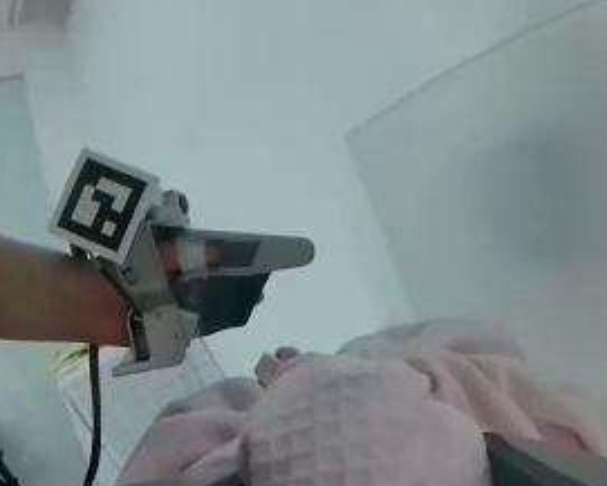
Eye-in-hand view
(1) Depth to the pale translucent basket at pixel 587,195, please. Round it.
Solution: Roughly 38 centimetres from the viewpoint.
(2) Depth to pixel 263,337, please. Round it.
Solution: Roughly 114 centimetres from the viewpoint.
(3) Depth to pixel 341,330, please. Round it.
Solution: Roughly 84 centimetres from the viewpoint.
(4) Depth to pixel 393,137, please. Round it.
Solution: Roughly 59 centimetres from the viewpoint.
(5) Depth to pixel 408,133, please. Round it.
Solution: Roughly 57 centimetres from the viewpoint.
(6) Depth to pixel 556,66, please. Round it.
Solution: Roughly 37 centimetres from the viewpoint.
